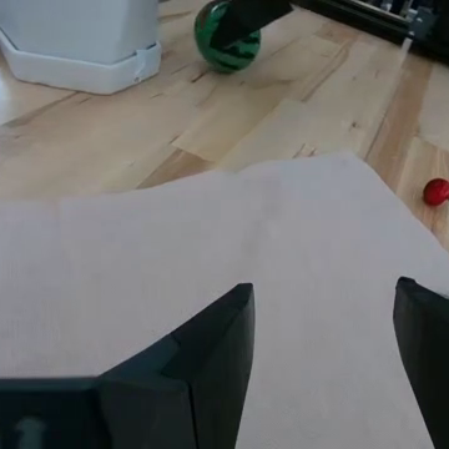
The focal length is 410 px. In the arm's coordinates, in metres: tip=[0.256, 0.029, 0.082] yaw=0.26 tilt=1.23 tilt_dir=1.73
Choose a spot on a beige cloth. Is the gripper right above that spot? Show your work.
Beige cloth: pixel (35, 288)
Where the gripper would land: (247, 437)
Error right in the picture: about -0.108 m
Error up in the picture: about 0.054 m
Picture right, in the arm's axes = (cos(yaw), sin(yaw)) = (cos(0.26), sin(0.26)) = (0.966, 0.257)
Picture up, in the arm's axes = (-sin(yaw), cos(yaw)) = (-0.257, 0.966)
Move = error right * picture right + error up * picture up = -0.108 * (0.966, 0.257) + 0.054 * (-0.257, 0.966) = (-0.118, 0.024) m
Target = tip + move = (0.256, 0.029) + (-0.118, 0.024) = (0.138, 0.053) m
Length of the move = sqrt((-0.118)^2 + 0.024^2) = 0.120 m
Lined up (within 0.02 m)? 0.120 >= 0.02, so no
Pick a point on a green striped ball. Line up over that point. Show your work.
Green striped ball: pixel (228, 60)
Where the gripper would land: (247, 437)
Error right in the picture: about -0.050 m
Error up in the picture: about 0.330 m
Picture right, in the arm's axes = (cos(yaw), sin(yaw)) = (cos(0.26), sin(0.26)) = (0.966, 0.257)
Picture up, in the arm's axes = (-sin(yaw), cos(yaw)) = (-0.257, 0.966)
Move = error right * picture right + error up * picture up = -0.050 * (0.966, 0.257) + 0.330 * (-0.257, 0.966) = (-0.133, 0.306) m
Target = tip + move = (0.256, 0.029) + (-0.133, 0.306) = (0.123, 0.335) m
Length of the move = sqrt((-0.133)^2 + 0.306^2) = 0.334 m
Already lined up (within 0.02 m)? 0.334 >= 0.02, so no
